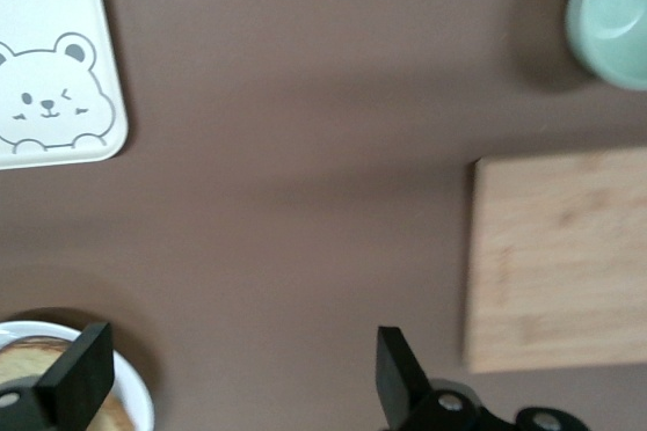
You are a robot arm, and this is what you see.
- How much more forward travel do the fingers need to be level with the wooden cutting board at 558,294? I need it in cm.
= 27.2
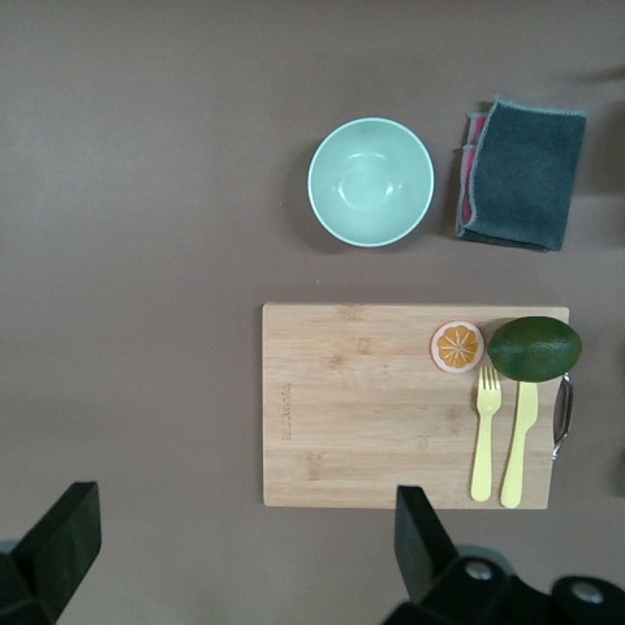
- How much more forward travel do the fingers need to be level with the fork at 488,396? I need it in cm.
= 37.4
